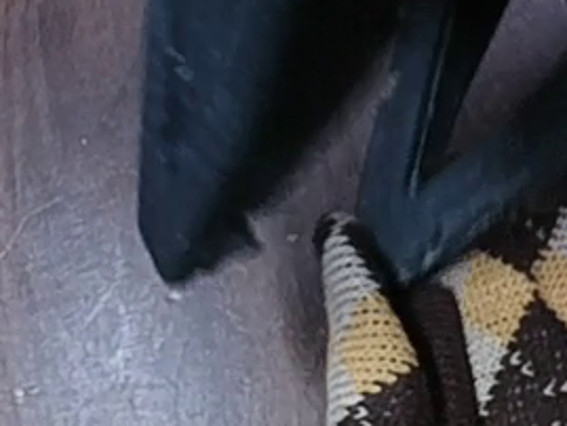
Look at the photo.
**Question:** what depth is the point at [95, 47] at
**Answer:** around 16.4cm

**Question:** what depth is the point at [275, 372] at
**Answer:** around 12.2cm

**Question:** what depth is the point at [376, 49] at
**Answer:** around 6.2cm

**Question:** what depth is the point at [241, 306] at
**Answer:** around 12.9cm

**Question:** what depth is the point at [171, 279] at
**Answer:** around 9.3cm

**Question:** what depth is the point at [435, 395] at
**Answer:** around 10.6cm

